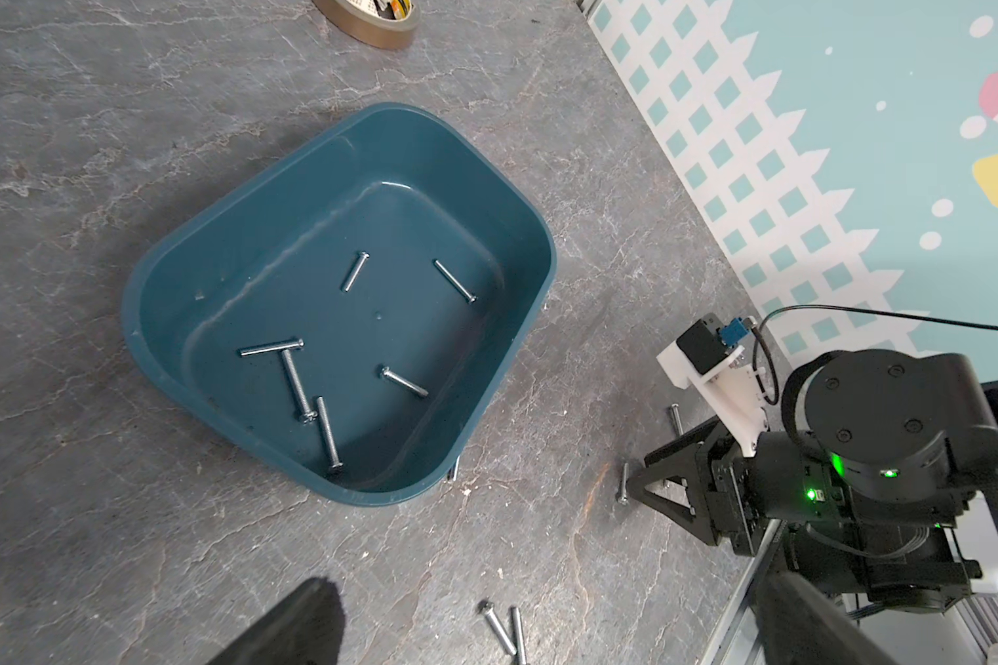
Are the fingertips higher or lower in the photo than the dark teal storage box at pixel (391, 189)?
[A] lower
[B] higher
A
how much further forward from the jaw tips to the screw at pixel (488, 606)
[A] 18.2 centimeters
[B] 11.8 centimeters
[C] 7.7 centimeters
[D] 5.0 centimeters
B
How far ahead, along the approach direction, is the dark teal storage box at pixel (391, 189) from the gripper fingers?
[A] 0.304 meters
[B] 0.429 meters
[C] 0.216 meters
A
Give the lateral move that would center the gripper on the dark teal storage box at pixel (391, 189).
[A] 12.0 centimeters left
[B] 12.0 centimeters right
A
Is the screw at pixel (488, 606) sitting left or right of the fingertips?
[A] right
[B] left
B
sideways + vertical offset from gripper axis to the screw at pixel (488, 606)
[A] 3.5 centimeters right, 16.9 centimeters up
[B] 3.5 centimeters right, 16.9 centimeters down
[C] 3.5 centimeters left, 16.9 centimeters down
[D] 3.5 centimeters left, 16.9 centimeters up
C
